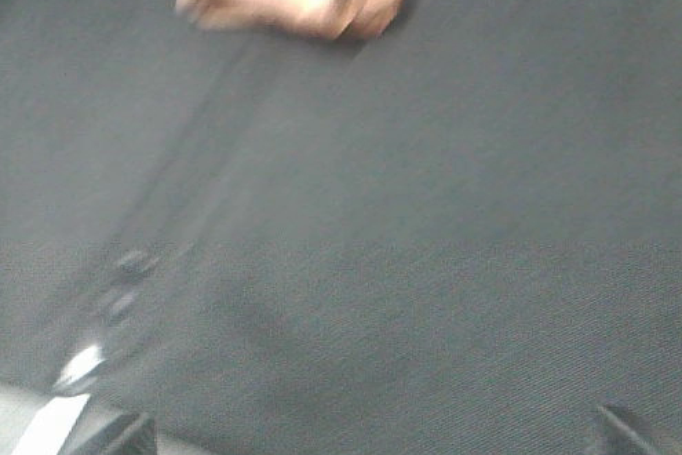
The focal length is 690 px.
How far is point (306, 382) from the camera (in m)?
0.404
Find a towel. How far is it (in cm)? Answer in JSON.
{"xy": [310, 4], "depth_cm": 52.5}
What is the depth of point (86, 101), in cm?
55.3
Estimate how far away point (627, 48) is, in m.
0.508
